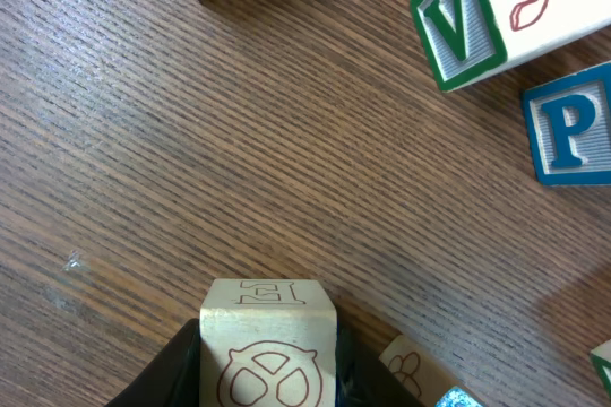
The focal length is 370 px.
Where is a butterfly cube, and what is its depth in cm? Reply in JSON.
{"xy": [267, 322], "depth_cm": 8.0}
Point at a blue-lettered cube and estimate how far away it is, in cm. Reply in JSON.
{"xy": [579, 106], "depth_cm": 9.2}
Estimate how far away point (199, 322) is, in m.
0.086
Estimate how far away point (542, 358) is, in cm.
11.5
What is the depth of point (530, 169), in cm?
11.2
